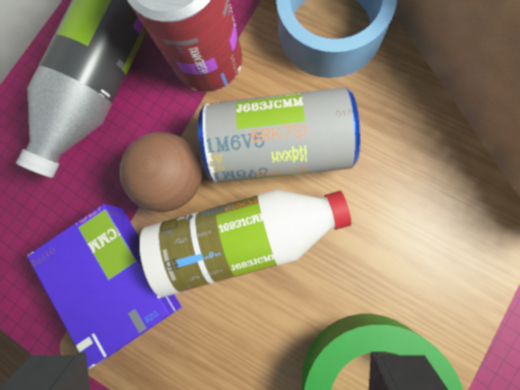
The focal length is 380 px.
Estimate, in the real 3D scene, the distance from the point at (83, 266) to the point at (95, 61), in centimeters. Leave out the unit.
17.0
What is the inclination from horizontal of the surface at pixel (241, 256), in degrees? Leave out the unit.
32
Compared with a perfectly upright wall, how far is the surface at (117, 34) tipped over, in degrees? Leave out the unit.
36
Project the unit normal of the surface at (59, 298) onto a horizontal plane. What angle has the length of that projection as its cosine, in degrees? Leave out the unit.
90
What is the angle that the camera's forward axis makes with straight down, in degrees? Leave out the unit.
9
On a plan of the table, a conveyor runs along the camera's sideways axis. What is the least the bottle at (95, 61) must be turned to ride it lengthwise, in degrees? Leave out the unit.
67
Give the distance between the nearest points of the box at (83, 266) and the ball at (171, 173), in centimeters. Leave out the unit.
2.1
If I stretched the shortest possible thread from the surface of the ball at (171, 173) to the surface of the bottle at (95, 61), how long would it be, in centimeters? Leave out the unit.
4.5
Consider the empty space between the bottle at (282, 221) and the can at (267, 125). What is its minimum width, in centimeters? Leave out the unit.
1.1
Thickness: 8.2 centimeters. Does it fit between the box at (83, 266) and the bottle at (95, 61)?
No
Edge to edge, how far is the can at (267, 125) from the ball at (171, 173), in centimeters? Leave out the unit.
0.6
